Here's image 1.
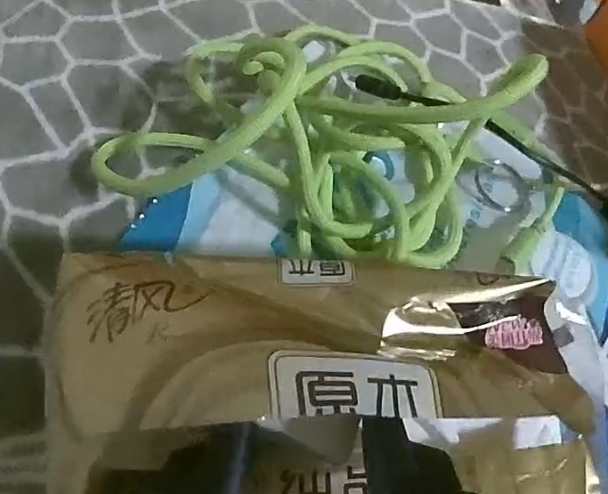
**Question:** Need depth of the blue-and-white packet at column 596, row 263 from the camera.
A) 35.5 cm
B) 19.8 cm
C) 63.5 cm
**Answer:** B)

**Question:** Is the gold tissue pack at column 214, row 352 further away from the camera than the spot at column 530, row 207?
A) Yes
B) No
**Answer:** B)

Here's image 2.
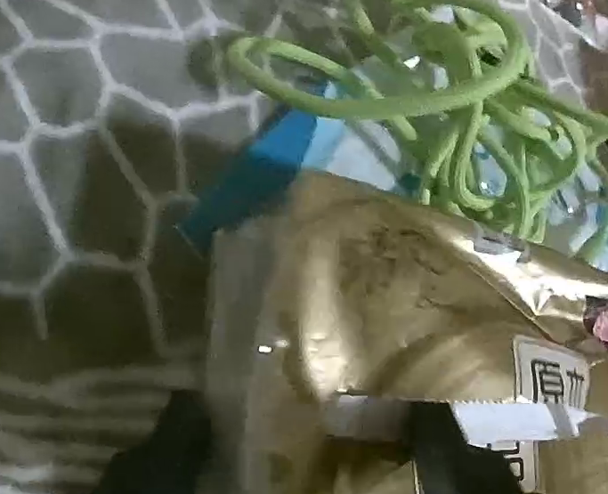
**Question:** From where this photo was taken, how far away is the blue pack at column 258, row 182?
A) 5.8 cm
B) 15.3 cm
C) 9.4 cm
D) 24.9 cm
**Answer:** B)

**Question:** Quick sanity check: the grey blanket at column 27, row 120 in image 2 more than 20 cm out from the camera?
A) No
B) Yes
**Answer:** A)

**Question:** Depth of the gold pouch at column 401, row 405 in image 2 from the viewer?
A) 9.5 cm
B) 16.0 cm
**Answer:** A)

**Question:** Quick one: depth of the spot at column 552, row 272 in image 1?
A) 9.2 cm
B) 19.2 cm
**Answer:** B)

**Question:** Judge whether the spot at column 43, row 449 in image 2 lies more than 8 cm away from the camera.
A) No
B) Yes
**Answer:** B)

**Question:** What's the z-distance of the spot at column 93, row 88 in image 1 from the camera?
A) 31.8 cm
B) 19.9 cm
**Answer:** B)

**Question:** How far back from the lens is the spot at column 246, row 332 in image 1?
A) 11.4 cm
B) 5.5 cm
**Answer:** A)

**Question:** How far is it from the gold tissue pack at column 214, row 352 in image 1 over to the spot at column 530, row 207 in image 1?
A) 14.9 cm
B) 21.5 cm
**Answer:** A)

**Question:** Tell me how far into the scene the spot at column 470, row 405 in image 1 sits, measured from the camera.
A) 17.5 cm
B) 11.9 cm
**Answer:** B)

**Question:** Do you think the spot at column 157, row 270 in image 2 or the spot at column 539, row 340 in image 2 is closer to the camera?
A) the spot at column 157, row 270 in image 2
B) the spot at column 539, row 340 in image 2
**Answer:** B)

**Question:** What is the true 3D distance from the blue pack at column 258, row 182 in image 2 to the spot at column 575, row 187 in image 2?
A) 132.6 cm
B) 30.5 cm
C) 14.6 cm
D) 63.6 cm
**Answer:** C)

